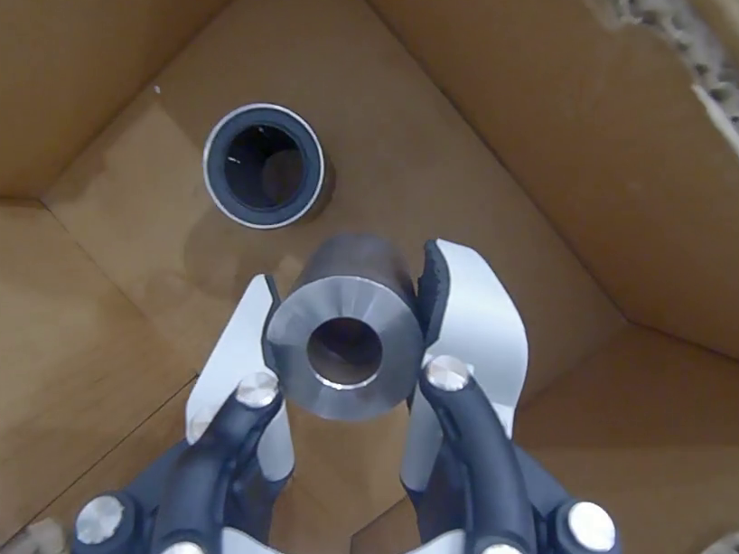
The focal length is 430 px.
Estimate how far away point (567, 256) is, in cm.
24.5
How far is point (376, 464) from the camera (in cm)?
26.6
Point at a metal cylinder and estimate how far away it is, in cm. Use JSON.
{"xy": [346, 345], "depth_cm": 10.6}
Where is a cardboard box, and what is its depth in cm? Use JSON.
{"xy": [671, 99], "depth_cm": 10.4}
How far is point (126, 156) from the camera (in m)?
0.245
